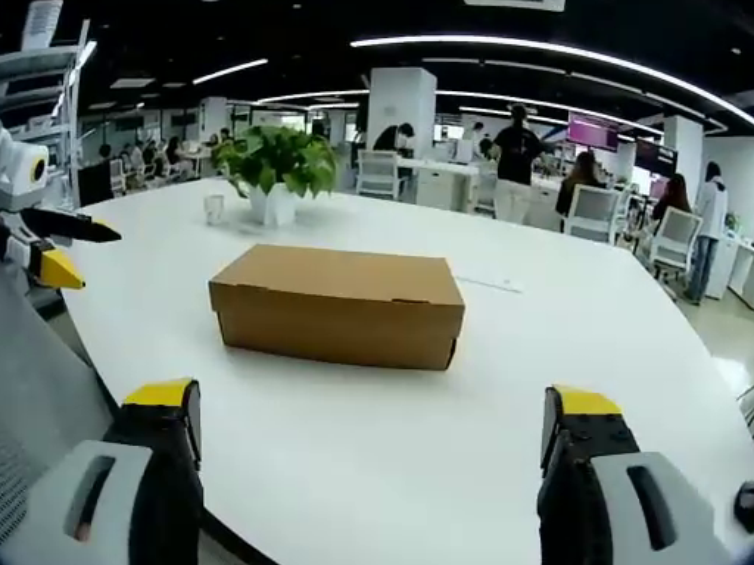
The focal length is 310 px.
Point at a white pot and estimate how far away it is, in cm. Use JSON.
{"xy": [273, 209], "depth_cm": 87.7}
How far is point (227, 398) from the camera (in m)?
0.28
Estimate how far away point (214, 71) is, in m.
4.87
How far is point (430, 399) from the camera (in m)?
0.31
